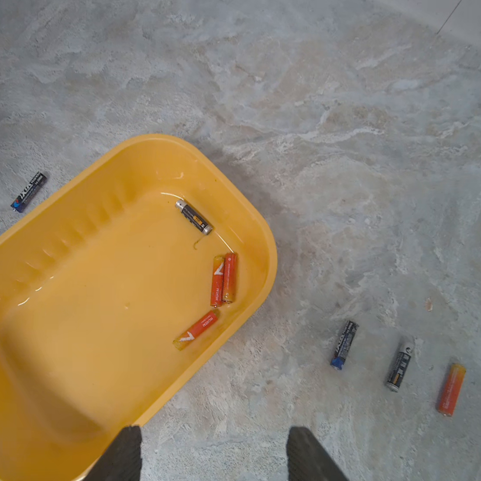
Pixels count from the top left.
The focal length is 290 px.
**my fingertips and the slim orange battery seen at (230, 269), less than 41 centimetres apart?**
Yes.

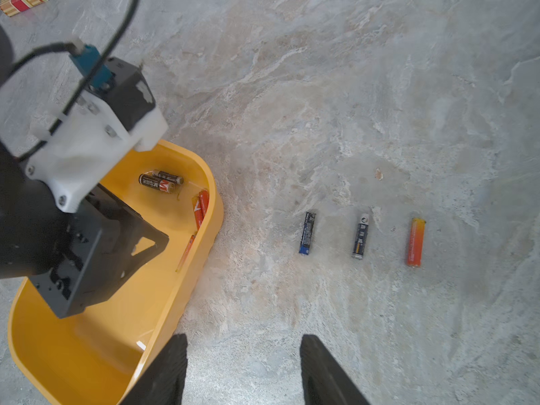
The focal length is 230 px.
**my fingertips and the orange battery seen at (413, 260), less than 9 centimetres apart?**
No.

